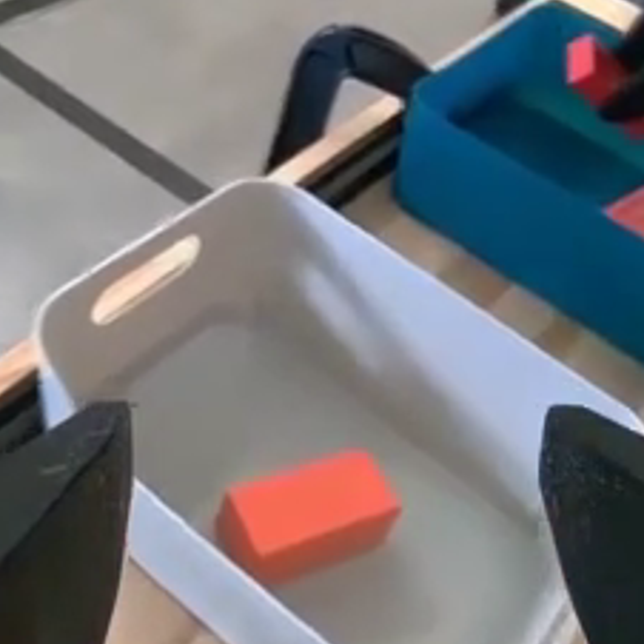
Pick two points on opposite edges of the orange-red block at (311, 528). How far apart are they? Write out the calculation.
Real size: about 3.8 cm
Opposite edges: (289, 469), (325, 565)
Apparent size = sqrt((325 - 289)^2 + (565 - 469)^2) = 103 px
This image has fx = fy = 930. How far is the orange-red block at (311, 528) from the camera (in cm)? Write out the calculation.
Depth = focal length * real size / apparent size = 930 * 3.8 / 103 = 34.3 cm
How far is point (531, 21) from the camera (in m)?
0.577
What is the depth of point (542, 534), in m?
0.374
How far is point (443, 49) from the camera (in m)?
2.407
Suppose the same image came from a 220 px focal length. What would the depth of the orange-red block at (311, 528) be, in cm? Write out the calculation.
Depth = focal length * real size / apparent size = 220 * 3.8 / 103 = 8.1 cm
